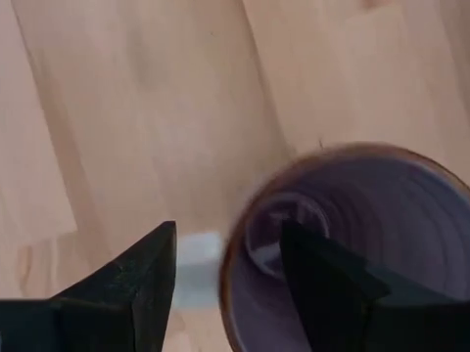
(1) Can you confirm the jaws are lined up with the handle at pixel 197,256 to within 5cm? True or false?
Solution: False.
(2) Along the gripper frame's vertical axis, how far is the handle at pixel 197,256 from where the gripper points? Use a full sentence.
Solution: The up/down offset of the handle at pixel 197,256 from the tool axis, in the gripper frame, is 5.9cm down.
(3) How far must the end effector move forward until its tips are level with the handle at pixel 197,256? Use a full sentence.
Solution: The fingertips would draw even with the handle at pixel 197,256 after a forward move of 7.2cm.
